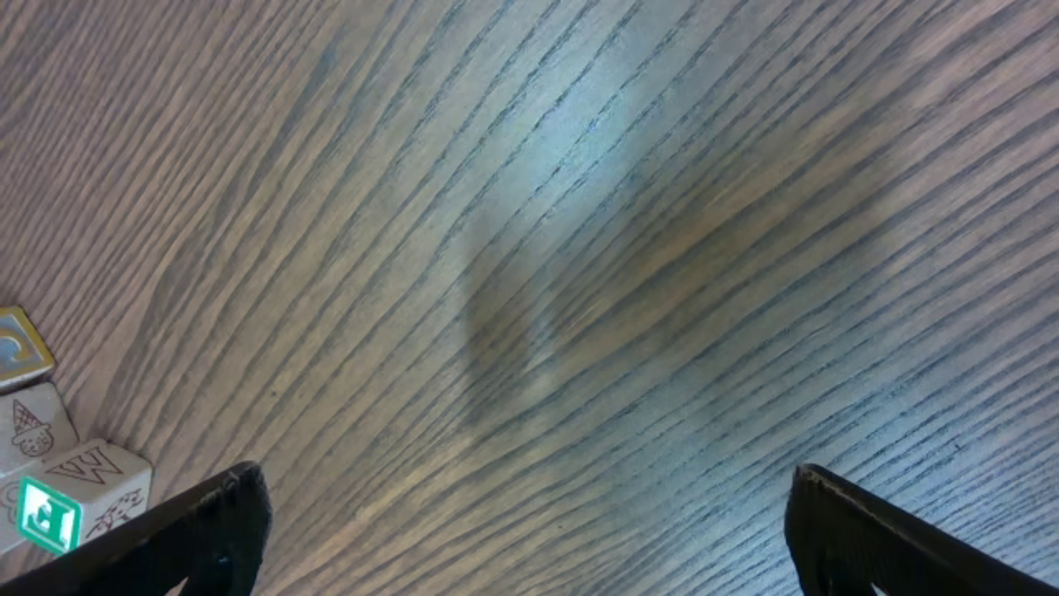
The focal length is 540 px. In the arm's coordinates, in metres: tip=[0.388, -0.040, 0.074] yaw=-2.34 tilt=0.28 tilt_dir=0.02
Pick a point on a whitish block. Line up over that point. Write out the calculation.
Whitish block: at (38, 436)
Where the gripper would land: (578, 345)
Error right in the image ≈ -0.228 m
Error up in the image ≈ -0.055 m
Image right, in the arm's axes = (cos(yaw), sin(yaw)) = (cos(-2.34), sin(-2.34)) = (-0.696, -0.718)
Image up, in the arm's axes = (-sin(yaw), cos(yaw)) = (0.718, -0.696)
Move = error right × image right + error up × image up = -0.228 × (-0.696, -0.718) + (-0.055) × (0.718, -0.696) = (0.119, 0.202) m
Target = tip + move = (0.388, -0.040) + (0.119, 0.202) = (0.507, 0.162) m
Length of the move = √(0.119² + 0.202²) = 0.234 m
Lined up before the move (within 0.02 m)? 0.234 ≥ 0.02, so no
